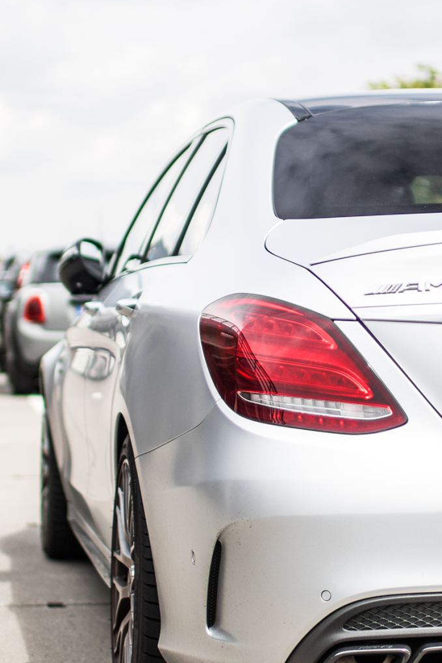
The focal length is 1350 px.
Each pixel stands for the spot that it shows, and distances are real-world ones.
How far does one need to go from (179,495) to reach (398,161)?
103 cm

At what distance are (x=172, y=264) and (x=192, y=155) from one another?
2.50 feet

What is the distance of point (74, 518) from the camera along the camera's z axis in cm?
526

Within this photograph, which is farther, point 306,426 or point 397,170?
point 397,170

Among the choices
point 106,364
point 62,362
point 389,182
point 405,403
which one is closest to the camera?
point 405,403

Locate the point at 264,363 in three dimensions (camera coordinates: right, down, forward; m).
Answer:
(0.09, 0.07, 2.86)

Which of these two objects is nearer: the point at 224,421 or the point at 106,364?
the point at 224,421

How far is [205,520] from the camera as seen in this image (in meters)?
2.94

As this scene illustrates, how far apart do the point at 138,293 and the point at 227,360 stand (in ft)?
3.38

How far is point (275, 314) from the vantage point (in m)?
2.88

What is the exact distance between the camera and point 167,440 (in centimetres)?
317

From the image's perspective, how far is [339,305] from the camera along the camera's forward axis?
2804mm

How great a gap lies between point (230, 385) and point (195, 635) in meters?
0.59

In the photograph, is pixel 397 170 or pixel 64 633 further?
pixel 64 633

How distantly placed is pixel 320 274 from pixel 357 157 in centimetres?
62

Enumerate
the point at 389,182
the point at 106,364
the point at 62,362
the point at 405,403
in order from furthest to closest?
the point at 62,362, the point at 106,364, the point at 389,182, the point at 405,403

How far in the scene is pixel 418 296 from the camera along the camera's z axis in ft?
9.03

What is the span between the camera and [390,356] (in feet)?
9.05

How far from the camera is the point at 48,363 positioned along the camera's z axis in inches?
239

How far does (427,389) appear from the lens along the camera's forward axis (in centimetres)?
274

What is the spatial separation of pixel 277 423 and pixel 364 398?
193 mm

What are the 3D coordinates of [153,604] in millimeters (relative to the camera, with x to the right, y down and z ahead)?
(-166, 667, 3300)

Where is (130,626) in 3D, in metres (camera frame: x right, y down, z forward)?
(-0.24, 0.78, 3.56)
